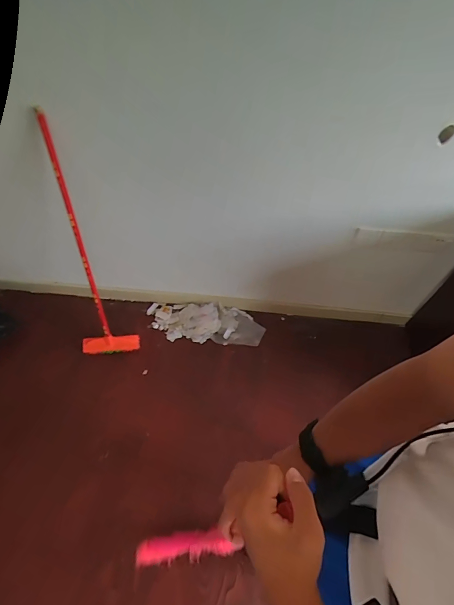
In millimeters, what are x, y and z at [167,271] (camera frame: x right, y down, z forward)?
(-274, -144, 1578)

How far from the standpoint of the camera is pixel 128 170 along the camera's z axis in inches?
45.30

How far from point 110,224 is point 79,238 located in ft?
0.76

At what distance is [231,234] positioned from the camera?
130.4cm

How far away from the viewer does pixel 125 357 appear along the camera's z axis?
150.7 cm

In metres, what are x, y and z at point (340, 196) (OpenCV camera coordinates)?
(0.325, -0.305, 0.990)

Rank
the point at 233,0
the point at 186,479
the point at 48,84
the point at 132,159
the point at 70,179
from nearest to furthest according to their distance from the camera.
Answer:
the point at 233,0
the point at 48,84
the point at 132,159
the point at 70,179
the point at 186,479

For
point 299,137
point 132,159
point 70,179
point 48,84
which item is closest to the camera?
point 299,137

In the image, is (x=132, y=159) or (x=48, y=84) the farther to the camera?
(x=132, y=159)

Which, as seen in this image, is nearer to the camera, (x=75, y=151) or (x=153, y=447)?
(x=75, y=151)

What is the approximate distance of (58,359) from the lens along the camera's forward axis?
1.51m

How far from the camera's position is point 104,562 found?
46.38 inches

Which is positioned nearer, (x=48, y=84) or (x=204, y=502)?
(x=48, y=84)

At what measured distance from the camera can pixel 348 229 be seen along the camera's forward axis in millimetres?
1172

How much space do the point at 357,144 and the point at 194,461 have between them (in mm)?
1279

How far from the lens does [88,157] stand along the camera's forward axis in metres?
1.15

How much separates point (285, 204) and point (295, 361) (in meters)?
0.82

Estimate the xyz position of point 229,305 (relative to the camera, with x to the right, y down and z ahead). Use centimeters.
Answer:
(1.2, 1.5, 162.7)

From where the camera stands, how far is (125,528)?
1233 mm

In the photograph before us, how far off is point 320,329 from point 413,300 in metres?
0.41

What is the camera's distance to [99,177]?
1209 mm

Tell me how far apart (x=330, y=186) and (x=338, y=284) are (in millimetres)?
615

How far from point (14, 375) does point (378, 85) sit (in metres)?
1.65
